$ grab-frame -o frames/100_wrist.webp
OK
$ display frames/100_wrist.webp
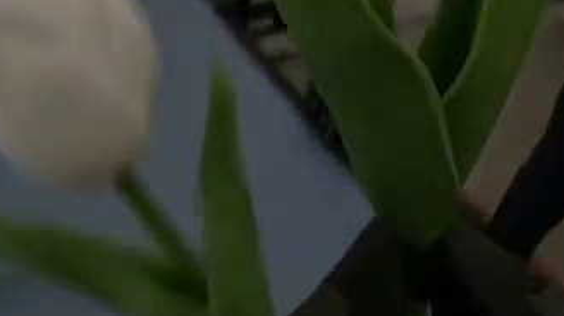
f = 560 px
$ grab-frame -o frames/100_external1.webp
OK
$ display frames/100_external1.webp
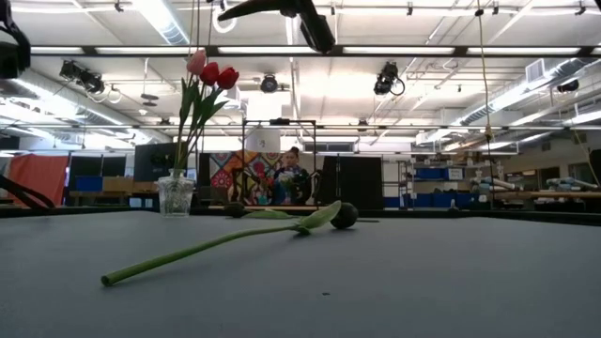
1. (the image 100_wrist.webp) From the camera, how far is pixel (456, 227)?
9.4cm
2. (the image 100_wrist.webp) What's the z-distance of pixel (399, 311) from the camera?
6.8cm
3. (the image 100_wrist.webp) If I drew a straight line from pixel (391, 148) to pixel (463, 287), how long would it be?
2.6cm
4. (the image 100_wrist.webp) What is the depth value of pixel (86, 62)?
9.9cm
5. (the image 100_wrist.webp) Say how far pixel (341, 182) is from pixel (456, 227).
37.1cm
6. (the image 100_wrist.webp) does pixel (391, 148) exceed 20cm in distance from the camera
No
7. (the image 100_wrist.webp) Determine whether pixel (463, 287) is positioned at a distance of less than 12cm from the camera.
Yes
